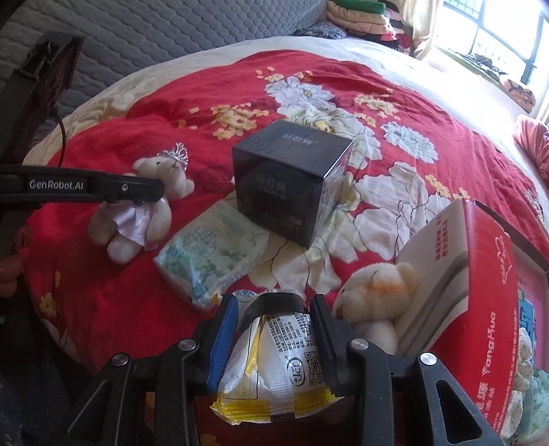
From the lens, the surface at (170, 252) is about 151 millimetres away.
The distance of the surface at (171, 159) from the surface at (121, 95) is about 372 millimetres.
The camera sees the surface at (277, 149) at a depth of 162 millimetres.
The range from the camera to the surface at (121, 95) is 358 millimetres.
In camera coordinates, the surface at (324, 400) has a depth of 70 millimetres.
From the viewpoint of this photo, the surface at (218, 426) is 99 millimetres away.
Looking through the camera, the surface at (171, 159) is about 178 millimetres away.
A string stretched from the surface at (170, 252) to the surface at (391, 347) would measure 150 millimetres.
